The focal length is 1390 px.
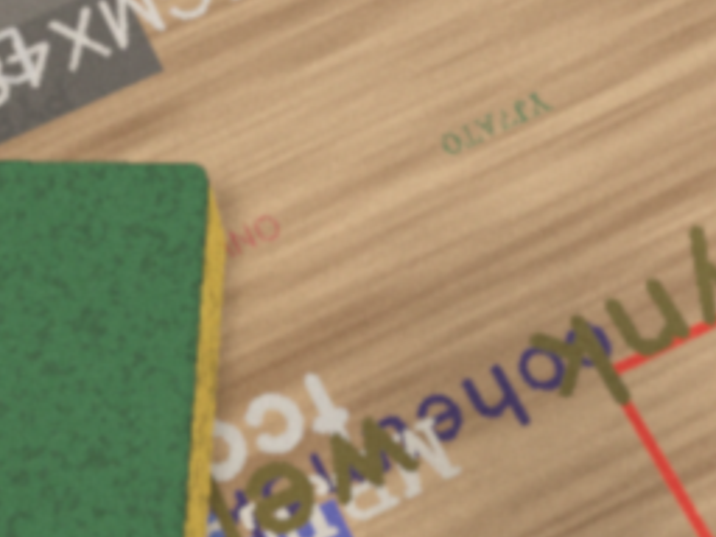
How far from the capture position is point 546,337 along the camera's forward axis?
0.266 meters

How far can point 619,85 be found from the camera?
284 millimetres

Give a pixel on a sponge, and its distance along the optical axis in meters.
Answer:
(23,440), 0.225 meters

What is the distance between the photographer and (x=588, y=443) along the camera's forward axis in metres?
0.258

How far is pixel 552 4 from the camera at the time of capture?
0.291 m

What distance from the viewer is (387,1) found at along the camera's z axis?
292 mm

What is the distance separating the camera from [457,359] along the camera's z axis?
0.264 m

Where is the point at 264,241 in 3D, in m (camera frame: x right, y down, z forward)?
(-0.019, -0.005, 0.273)

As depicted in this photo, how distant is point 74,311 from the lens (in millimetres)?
233

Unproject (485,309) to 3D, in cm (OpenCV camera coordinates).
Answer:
(2.4, 0.8, 26.8)

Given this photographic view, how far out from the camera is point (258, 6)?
29.2cm
